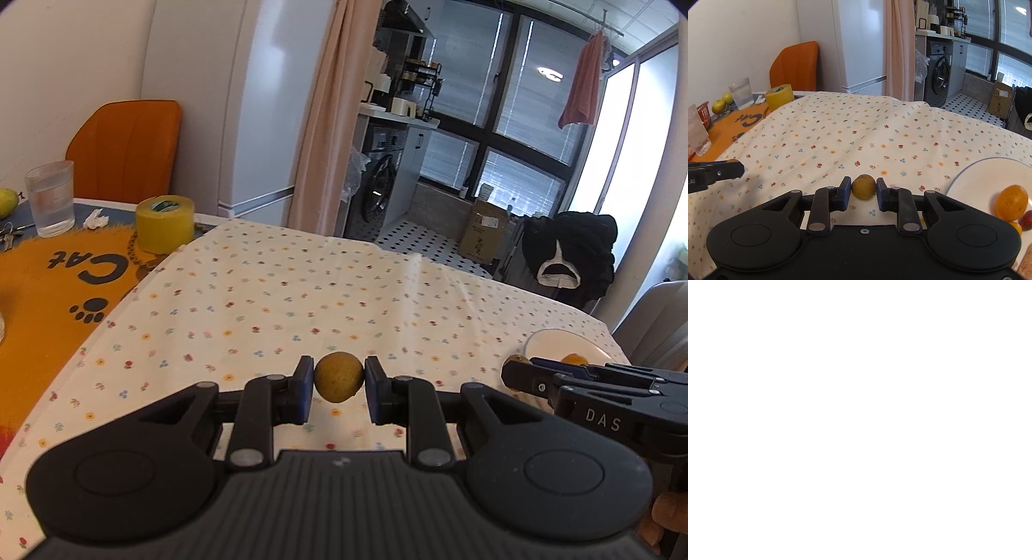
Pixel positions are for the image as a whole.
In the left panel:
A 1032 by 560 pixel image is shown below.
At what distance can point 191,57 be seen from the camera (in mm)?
680

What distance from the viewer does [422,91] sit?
2270 millimetres

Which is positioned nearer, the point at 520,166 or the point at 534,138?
the point at 534,138

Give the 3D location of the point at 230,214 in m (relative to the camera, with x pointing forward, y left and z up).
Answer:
(0.870, 0.318, 0.213)

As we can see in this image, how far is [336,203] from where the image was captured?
1.263 m

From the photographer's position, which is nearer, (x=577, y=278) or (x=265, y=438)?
(x=265, y=438)

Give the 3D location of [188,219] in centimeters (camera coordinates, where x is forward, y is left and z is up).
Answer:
(35.9, 18.8, 8.5)

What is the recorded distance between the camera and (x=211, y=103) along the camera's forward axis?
72.5cm

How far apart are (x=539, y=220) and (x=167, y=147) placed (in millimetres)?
1294

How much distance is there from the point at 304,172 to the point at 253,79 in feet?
1.392

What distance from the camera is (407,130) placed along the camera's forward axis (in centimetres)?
182.8

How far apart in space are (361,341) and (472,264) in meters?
2.255

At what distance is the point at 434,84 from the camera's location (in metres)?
2.153

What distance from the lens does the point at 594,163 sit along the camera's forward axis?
5.262ft

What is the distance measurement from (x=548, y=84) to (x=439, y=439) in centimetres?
290.0

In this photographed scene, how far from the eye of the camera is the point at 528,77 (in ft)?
6.024

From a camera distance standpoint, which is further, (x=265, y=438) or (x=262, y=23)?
(x=262, y=23)
